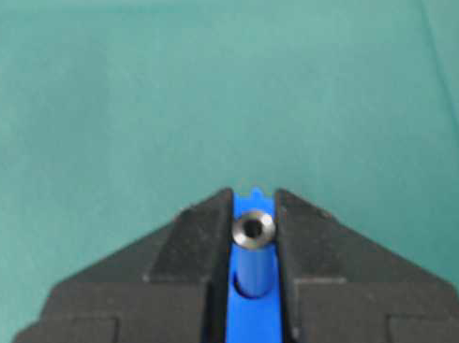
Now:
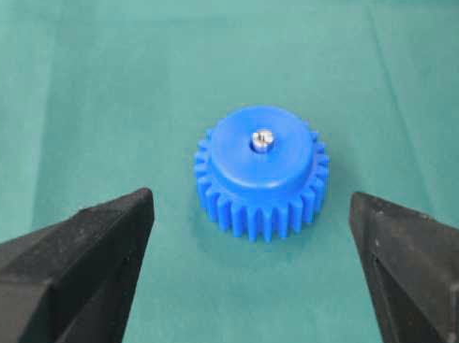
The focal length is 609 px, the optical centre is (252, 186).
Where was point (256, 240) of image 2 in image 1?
out of view
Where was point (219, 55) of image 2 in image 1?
[190, 66]
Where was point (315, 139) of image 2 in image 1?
hidden
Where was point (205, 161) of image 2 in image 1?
hidden
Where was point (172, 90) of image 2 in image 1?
[117, 126]
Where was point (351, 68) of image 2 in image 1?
[392, 89]
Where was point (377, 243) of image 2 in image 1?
on the gripper
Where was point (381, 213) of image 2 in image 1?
on the gripper
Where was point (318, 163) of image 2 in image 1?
hidden
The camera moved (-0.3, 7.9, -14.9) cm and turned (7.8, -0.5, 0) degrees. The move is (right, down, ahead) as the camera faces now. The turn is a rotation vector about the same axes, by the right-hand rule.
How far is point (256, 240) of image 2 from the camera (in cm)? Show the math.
In image 1: out of view, so can't triangulate
Depth: about 35.7 cm
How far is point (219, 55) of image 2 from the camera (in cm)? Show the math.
In image 1: (190, 66)
Lens distortion: small
Corrected for the turn = (190, 66) rotated by (-7.8, 0.5, 0) degrees = (196, 150)
Disparity in y = 150 - 55 = 95 px
Pixels from centre = 150 - 186 = -36 px
Depth = (focal length * move down - pixels from centre * move ahead) / disparity = (609 * 7.9 - (-36) * (-14.9)) / 95 = (4811.1 - 536.4) / 95 = 4274.7 / 95 = 45.0 cm
